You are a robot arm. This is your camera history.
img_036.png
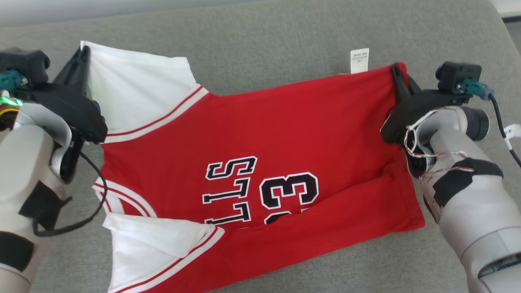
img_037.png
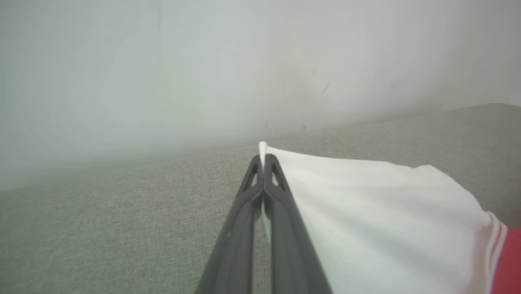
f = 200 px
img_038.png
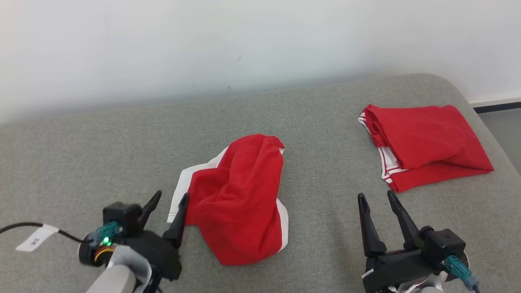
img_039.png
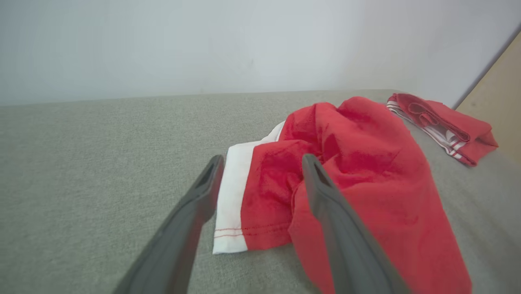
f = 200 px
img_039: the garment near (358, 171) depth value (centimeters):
15
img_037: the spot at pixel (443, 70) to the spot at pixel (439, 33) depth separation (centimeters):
7
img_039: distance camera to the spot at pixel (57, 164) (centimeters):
17
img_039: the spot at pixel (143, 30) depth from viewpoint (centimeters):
36
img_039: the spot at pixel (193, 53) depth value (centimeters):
42
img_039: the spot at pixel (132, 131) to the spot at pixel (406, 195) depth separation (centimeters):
9
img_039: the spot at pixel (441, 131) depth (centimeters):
36
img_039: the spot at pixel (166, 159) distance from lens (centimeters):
20
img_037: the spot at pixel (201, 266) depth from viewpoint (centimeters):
15
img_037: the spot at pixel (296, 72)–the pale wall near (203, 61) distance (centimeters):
15
